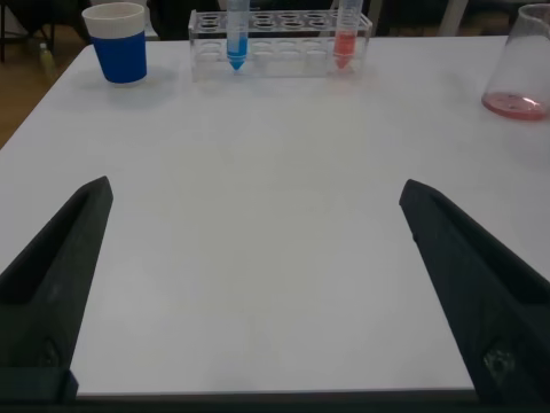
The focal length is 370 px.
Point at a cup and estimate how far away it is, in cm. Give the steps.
Pixel: (115, 49)
Opposite edges: (92, 44), (144, 43)
Apparent size = √((144 - 92)² + (44 - 43)²) = 52 px
True size ≈ 6.4 cm
Depth = focal length · true size / apparent size = 370 · 6.4 / 52 = 45.5 cm
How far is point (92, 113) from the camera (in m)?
0.452
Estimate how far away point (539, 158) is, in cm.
37.2
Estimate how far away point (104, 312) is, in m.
0.250
